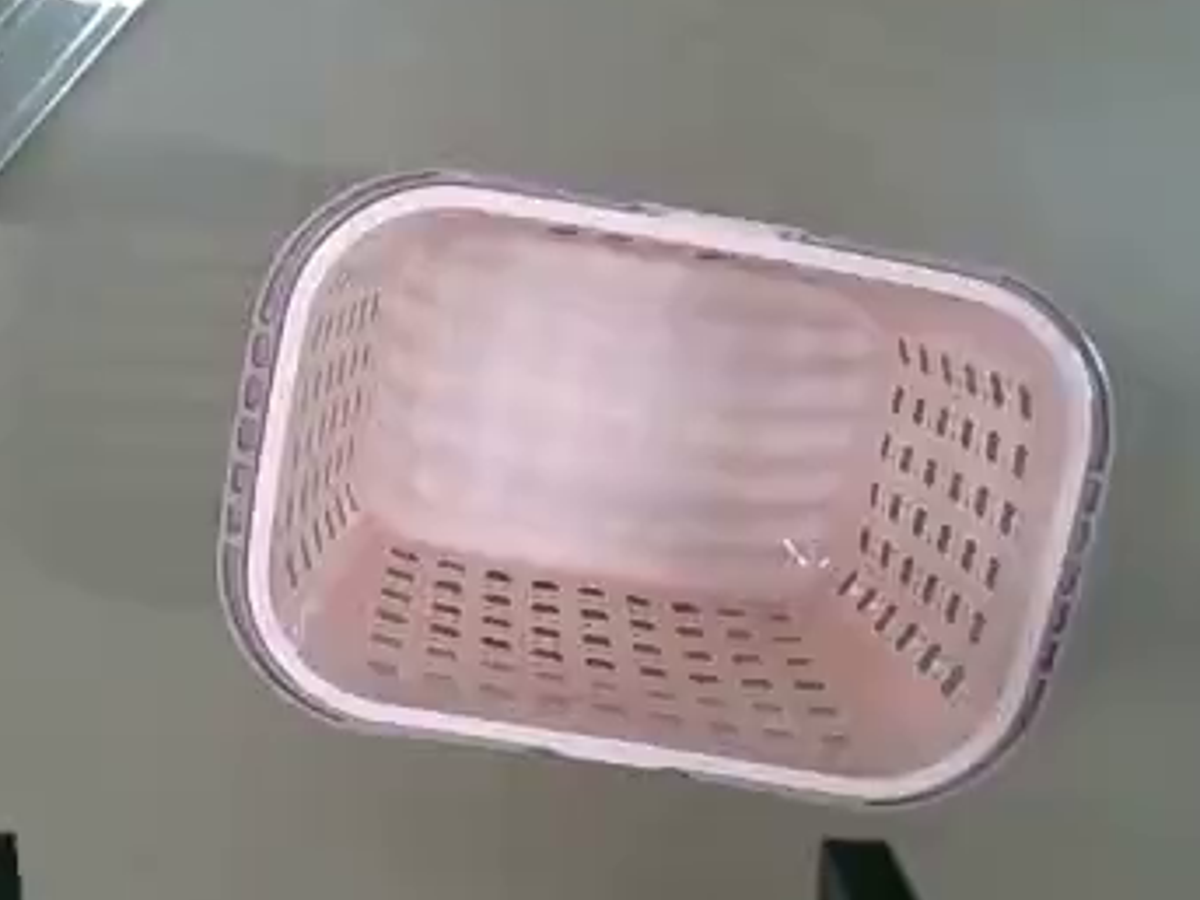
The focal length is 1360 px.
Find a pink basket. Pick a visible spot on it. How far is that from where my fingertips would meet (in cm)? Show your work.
Where the fingertips would meet: at (427, 859), depth ≈ 15.6 cm
Pink basket: at (606, 485), depth ≈ 64.4 cm
Forward = object depth − fingertip depth = 64.4 − 15.6 = 48.8 cm
Right of the fingertips ≈ 5.9 cm
Down from the fingertips ≈ -1.9 cm
Total distance = √(forward² + right² + down²) = √(48.8² + 5.9² + (-1.9)²) = 49.2 cm
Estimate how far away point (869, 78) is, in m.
0.616
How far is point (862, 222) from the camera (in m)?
0.628
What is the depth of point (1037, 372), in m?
0.478
